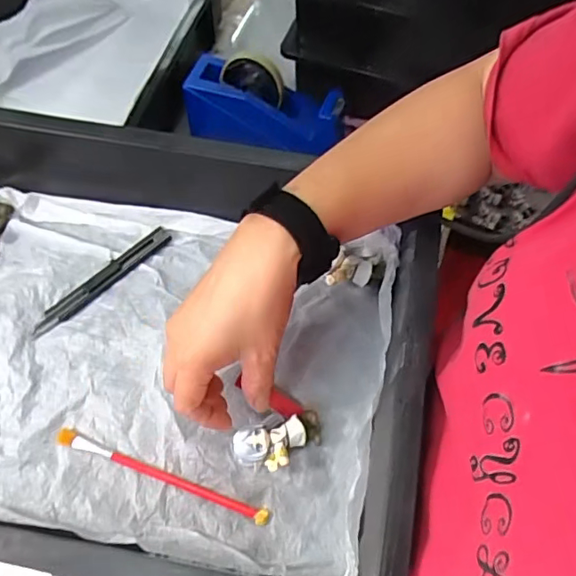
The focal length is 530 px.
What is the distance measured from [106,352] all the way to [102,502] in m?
0.117

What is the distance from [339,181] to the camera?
32.7 centimetres

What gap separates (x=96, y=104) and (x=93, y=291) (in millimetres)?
429

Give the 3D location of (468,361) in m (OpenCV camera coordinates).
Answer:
(0.096, 0.040, 0.274)

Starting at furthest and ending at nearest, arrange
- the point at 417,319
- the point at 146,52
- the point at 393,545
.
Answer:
1. the point at 146,52
2. the point at 417,319
3. the point at 393,545

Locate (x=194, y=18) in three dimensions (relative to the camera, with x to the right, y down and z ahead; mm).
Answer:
(-109, -313, 679)

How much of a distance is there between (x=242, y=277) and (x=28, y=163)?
294mm

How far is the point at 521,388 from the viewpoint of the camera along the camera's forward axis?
0.770ft

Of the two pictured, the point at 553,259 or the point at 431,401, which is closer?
the point at 553,259

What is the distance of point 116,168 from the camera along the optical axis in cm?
50.2

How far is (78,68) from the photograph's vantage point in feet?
2.419

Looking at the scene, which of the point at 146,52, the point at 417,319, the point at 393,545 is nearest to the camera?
the point at 393,545

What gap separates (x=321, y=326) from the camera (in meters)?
0.431

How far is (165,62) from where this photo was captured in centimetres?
68.0

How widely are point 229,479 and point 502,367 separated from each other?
8.31 inches

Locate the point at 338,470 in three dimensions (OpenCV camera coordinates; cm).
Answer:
(3.7, 13.4, 37.0)

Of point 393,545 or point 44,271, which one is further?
point 44,271

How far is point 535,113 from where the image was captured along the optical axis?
0.298 meters

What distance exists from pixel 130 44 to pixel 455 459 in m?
0.684

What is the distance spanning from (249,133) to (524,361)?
495 mm

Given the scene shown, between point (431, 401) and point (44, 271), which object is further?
point (44, 271)

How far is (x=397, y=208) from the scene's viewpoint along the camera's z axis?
1.153ft

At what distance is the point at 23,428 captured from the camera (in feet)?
1.264
